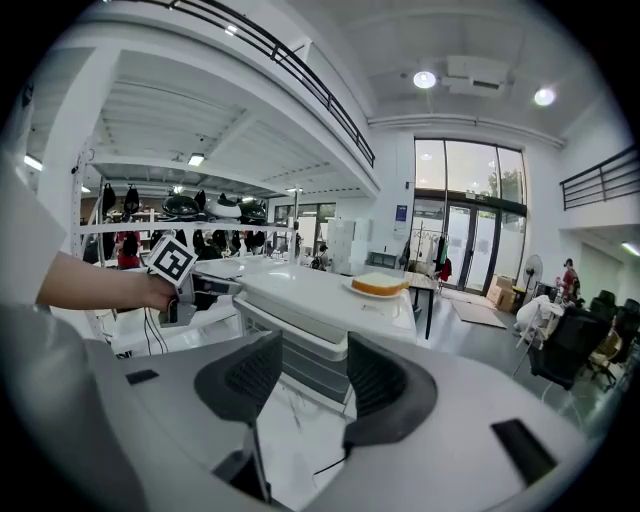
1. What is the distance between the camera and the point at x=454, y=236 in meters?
Around 3.24 m.
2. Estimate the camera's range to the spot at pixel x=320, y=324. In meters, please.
Around 0.24 m.
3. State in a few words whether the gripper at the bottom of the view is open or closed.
It is open.
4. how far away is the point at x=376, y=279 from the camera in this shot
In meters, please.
Around 0.37 m.
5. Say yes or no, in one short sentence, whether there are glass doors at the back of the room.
Yes, there are glass doors at the back of the room.
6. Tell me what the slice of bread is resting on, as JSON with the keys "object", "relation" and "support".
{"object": "slice of bread", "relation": "on", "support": "plate"}
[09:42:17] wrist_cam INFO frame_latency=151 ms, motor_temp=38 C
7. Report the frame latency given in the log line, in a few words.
151 ms
